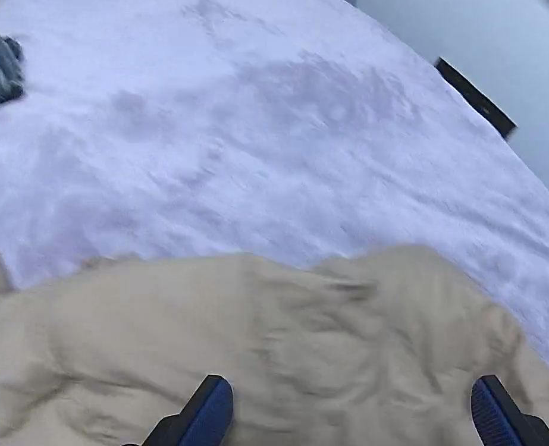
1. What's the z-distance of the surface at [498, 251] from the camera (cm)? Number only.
35.5
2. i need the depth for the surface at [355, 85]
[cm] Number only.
50.4
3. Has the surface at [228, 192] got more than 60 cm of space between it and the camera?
No.
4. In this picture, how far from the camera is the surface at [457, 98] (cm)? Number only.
53.4
